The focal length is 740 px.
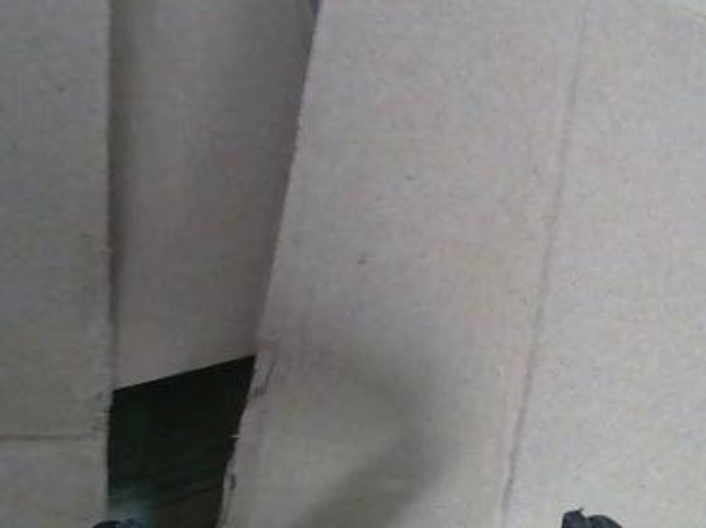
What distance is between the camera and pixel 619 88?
0.15 meters

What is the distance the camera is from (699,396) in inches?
6.33

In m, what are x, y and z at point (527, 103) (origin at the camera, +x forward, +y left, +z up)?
(0.141, -0.033, 0.030)

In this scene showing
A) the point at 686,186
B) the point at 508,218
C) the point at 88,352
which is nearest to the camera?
the point at 88,352

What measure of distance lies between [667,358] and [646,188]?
37mm

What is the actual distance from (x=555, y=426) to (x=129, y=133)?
99 mm

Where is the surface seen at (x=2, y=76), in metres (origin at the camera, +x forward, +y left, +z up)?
(0.093, 0.044, 0.023)

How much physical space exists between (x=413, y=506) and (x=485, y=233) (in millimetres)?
50

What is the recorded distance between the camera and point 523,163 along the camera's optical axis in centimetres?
14.1

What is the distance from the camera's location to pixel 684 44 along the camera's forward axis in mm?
159

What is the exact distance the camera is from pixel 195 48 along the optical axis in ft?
0.34

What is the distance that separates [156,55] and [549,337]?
91mm

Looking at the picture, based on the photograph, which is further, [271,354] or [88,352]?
[271,354]

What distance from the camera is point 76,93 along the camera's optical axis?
0.10 metres

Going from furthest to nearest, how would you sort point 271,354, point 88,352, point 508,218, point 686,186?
point 686,186
point 508,218
point 271,354
point 88,352

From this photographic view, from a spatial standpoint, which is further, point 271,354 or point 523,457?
point 523,457

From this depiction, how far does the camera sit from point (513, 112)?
13.9 cm

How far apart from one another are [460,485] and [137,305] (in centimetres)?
7.0

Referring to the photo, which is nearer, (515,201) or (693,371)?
(515,201)

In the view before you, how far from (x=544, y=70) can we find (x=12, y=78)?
95 mm

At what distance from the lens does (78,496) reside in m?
0.09

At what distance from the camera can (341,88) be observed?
0.12m

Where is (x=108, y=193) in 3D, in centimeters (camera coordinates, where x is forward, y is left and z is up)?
(9.8, 3.2, 0.9)
